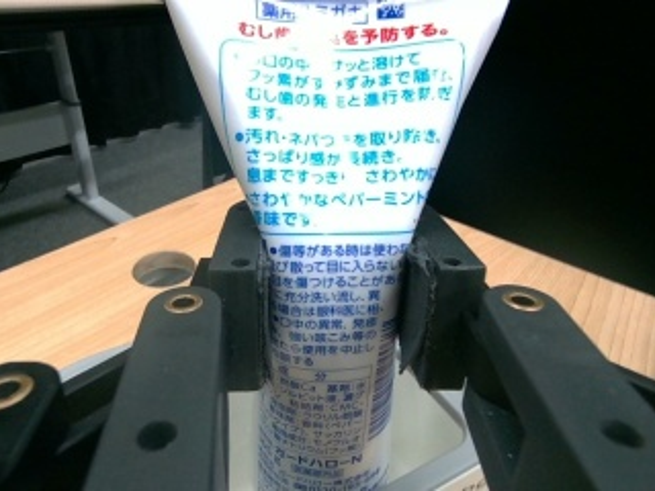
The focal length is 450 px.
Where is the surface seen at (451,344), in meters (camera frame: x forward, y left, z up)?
(0.086, -0.023, -0.019)

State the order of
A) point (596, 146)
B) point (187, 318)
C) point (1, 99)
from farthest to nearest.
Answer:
point (1, 99) → point (596, 146) → point (187, 318)

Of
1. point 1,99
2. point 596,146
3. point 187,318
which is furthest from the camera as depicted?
point 1,99

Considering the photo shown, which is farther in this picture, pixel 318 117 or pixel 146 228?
pixel 146 228

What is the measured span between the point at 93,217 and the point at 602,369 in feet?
5.647

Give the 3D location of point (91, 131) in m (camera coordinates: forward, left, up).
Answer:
(1.974, 1.093, 0.525)

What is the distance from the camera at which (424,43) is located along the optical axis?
0.263ft

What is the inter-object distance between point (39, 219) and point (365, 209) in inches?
68.28

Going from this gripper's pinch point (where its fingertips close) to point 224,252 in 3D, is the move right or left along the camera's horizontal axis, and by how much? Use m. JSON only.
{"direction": "left", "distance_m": 0.022}

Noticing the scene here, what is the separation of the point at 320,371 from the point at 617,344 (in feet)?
1.032

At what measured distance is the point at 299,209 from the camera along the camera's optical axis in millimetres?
86

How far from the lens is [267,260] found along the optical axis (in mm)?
88

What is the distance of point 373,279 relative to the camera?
9.1 cm

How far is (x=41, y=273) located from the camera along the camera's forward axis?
0.329 meters

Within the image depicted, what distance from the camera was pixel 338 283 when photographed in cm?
9.0

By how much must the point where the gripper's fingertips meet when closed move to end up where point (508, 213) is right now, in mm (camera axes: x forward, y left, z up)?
(460, -223, 42)

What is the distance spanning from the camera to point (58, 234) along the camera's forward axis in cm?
143.2

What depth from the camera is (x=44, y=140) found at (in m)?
1.415

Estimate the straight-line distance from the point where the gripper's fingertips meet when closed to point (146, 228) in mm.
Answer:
329

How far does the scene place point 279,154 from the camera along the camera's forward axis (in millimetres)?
84

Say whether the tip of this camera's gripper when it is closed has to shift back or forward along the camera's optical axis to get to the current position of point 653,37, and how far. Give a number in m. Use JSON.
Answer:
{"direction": "forward", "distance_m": 0.322}

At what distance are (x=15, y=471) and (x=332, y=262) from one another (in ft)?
0.194

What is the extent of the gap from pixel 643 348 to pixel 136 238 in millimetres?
403

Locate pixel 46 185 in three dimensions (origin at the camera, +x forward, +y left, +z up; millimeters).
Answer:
(1699, 1128, 242)

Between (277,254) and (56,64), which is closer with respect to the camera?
(277,254)

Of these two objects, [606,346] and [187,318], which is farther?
[606,346]
